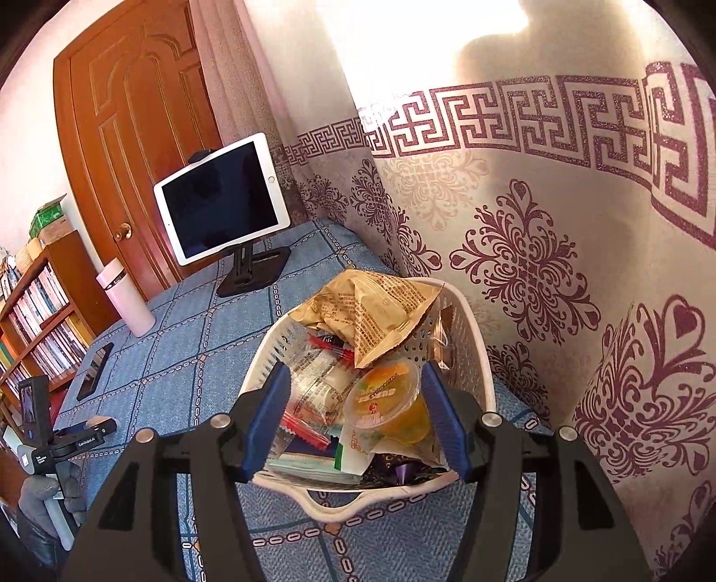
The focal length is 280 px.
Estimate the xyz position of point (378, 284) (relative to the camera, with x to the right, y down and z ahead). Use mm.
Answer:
(14, -7, 174)

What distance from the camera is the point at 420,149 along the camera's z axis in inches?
7.11

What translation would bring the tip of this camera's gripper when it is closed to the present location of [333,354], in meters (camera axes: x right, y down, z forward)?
(-0.016, 0.002, 0.045)

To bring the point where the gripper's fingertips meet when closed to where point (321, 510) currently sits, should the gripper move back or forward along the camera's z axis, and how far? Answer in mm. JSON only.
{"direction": "back", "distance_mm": 29}

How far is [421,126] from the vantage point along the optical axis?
0.169 meters

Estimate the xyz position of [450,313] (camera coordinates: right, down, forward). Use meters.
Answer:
(0.067, 0.013, 0.190)

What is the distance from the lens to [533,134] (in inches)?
4.54

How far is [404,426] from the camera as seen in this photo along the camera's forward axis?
12.2 centimetres

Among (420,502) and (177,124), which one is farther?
(177,124)

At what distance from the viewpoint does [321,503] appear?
0.156 m

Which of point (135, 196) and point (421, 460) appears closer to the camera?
point (421, 460)

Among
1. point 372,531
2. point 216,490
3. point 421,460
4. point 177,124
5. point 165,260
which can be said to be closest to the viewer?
point 216,490

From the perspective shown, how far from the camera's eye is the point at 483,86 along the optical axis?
0.419ft

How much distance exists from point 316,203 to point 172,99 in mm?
793

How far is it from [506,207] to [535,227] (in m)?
0.030

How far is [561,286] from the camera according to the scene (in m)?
0.152

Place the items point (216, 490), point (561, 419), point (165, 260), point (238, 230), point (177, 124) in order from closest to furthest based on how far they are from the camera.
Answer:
point (216, 490)
point (561, 419)
point (238, 230)
point (177, 124)
point (165, 260)

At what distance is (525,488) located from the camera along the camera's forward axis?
0.116 metres

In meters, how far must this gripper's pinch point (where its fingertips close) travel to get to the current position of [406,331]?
0.047

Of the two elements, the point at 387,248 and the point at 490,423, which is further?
the point at 387,248

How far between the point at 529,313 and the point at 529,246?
65 millimetres

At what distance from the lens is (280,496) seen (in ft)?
0.542

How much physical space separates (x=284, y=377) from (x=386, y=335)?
2.85 inches

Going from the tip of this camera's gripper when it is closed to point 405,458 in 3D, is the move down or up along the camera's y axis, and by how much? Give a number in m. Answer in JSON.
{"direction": "down", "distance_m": 0.042}

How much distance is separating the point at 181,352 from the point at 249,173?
0.301 metres

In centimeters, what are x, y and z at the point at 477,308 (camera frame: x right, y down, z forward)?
(11.8, 1.3, 25.2)

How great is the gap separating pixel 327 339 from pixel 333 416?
57mm
